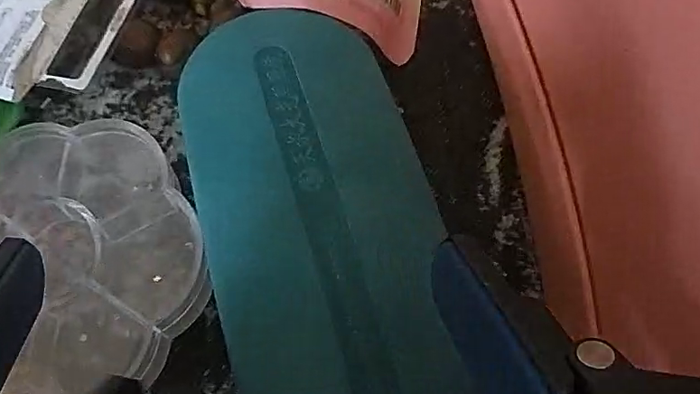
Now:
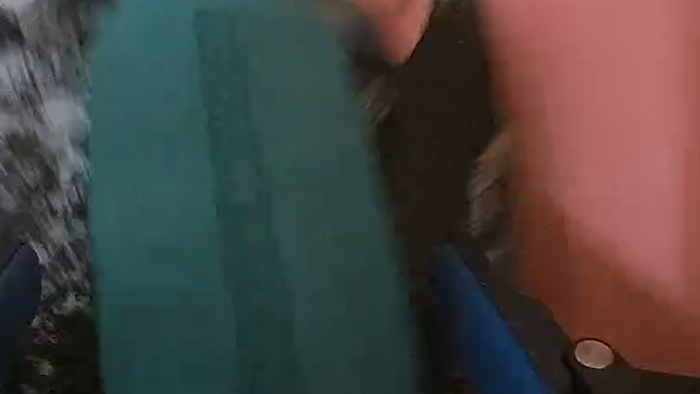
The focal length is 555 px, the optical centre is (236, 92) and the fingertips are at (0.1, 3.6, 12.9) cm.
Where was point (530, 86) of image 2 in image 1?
[520, 72]
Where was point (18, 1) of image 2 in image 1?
[80, 81]
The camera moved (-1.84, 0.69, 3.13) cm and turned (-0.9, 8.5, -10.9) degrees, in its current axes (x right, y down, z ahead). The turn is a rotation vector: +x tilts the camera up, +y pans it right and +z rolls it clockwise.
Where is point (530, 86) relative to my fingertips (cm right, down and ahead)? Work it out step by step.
Same point in image 1: (520, 72)
Lens distortion: large, but it has little effect on this depth
With the camera's turn undone = (520, 72) rotated by (0.9, -8.5, 10.9) degrees = (423, 108)
Shift in x = 423 - 530 = -107 px
Pixels from centre = 423 - 236 = 187 px
Depth = (focal length × move right - pixels from centre × move ahead) / shift = (555 × (-1.84) - 187 × 3.13) / (-107) = (-1021.2 - 585.31) / (-107) = -1606.51 / (-107) = 15.0 cm
Right of the camera ≈ 8.8 cm
Down from the camera ≈ -0.2 cm
From the fingertips = (right, down, depth) - fingertips = (8.8, -0.2, 15.0) - (0.1, 3.6, 12.9) = (8.7, -3.8, 2.1) cm
If I closed now, would that point be between the fingertips? no
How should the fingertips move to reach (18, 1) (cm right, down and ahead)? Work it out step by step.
Same point in image 1: (80, 81)
Lens distortion: too large to triangulate
Depth by eye ≈ 14.5 cm
Right of the camera ≈ -6.1 cm
Down from the camera ≈ -2.5 cm
From the fingertips = (right, down, depth) - fingertips = (-6.1, -2.5, 14.5) - (0.1, 3.6, 12.9) = (-6.2, -6.1, 1.6) cm
If I closed now, would that point be between the fingertips? no
